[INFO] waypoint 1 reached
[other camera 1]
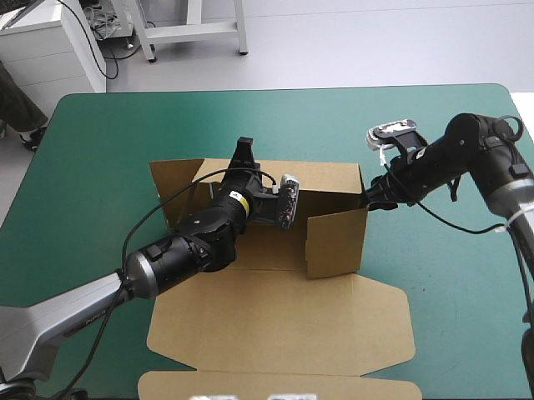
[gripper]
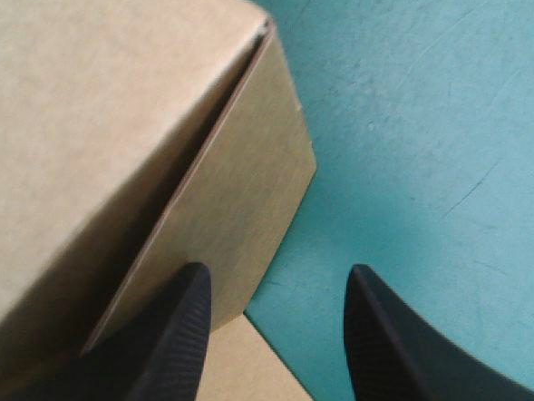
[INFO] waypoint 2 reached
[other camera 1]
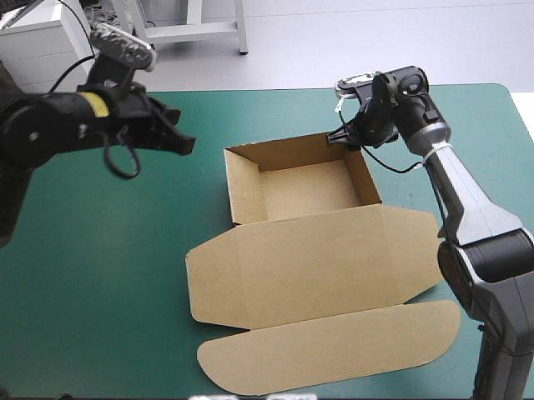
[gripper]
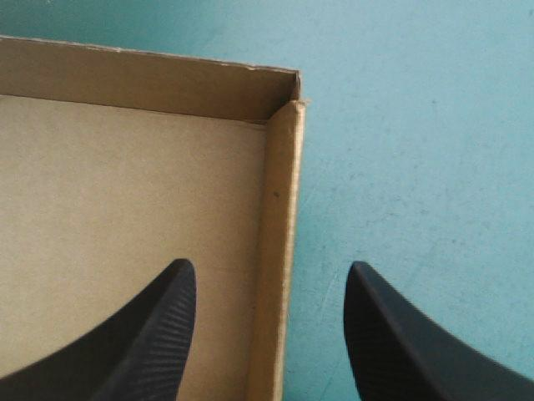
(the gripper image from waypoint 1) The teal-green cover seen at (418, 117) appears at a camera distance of 0.258 metres.
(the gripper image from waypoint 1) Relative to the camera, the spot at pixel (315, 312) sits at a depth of 0.277 metres.
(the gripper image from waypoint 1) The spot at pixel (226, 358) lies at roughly 0.291 metres from the camera.
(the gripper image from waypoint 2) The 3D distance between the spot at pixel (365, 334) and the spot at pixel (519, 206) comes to 0.215 metres.
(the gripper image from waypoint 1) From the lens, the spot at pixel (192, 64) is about 0.089 metres away.
